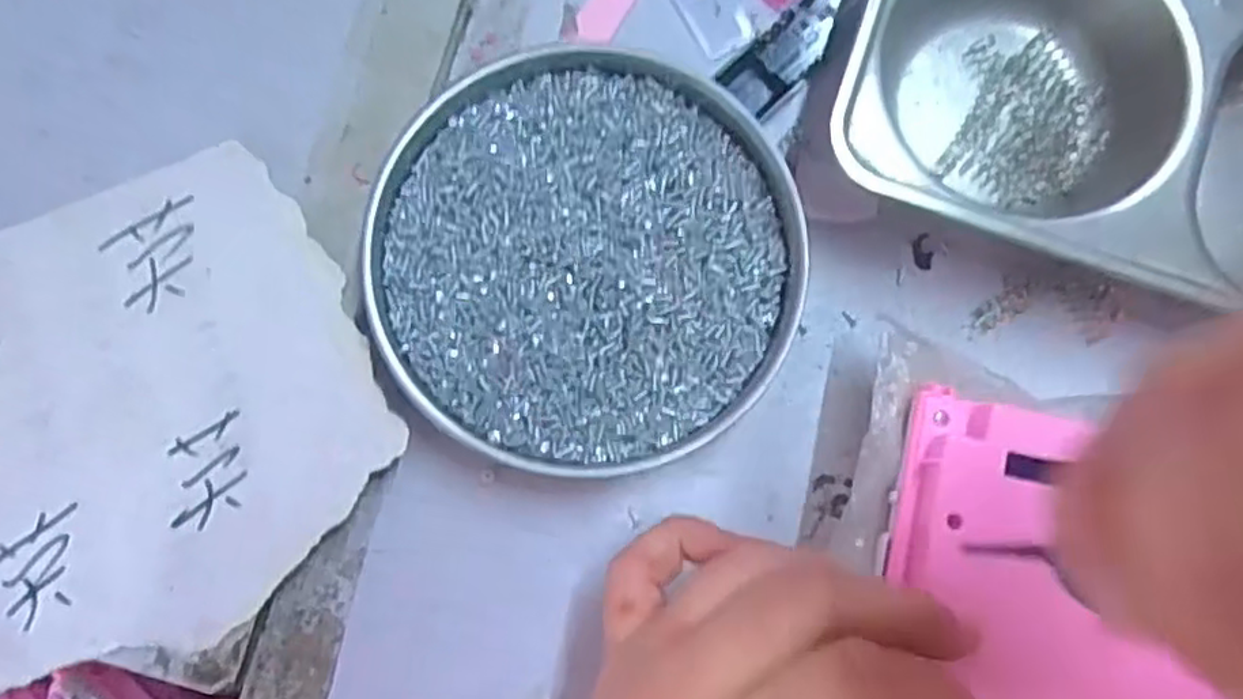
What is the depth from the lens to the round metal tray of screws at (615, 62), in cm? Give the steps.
Opposite edges: (358, 262), (810, 262)
Physical size across the view ~ 14.7 cm
Size in the image = 810 - 358 = 452 px
Focal length ~ 870 px
Distance from the camera = focal length * physical size / size in the image = 870 * 14.7 / 452 = 28.3 cm
